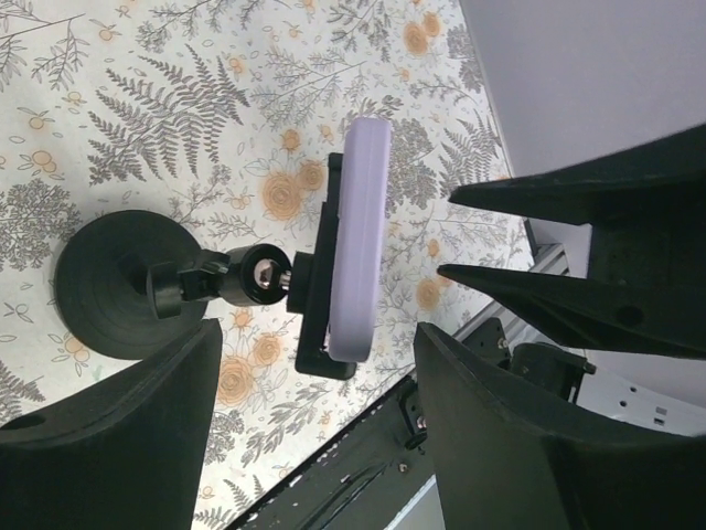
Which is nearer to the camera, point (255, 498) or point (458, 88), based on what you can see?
point (255, 498)

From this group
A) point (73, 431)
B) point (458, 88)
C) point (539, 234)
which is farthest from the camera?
point (539, 234)

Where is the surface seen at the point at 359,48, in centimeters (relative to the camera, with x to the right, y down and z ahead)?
(0.6, -23.4, 51.3)

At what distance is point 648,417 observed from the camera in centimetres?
43.0

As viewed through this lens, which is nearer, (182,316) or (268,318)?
(182,316)

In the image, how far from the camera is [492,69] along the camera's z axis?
0.67 meters

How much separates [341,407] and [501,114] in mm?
485

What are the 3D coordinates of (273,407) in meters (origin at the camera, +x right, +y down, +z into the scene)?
(-0.073, 0.130, 0.425)

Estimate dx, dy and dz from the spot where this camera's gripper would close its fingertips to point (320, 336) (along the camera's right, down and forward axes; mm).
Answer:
(-3, 8, 40)

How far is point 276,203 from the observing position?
43.7cm

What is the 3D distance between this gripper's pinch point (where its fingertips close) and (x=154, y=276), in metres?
0.12

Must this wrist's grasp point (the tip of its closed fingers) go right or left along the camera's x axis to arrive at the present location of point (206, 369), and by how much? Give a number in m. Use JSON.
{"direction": "left", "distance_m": 0.030}

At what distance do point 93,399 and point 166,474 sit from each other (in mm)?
23

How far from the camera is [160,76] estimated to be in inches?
14.67

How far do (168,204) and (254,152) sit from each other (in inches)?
3.74

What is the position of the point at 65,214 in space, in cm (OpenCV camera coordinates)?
(-20.4, -3.6, 32.4)

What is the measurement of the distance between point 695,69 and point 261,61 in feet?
1.64

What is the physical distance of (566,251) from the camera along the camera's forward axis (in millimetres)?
770

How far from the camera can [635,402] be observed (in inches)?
17.36

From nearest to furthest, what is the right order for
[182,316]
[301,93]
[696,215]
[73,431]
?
[73,431], [696,215], [182,316], [301,93]

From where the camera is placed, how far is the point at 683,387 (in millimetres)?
735

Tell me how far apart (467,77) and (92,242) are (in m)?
0.51

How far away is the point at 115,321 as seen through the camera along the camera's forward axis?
33.2 cm

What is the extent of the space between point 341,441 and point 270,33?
399mm

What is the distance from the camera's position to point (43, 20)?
12.61 inches

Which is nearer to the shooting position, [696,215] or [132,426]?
[132,426]

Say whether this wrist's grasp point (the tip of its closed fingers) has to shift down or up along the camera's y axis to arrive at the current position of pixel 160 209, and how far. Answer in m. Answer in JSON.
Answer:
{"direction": "up", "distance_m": 0.064}
